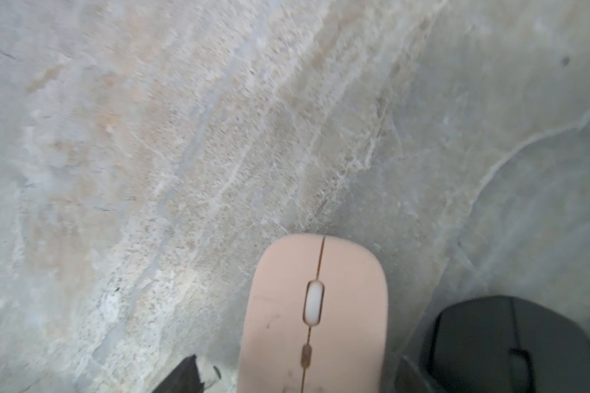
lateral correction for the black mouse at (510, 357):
right
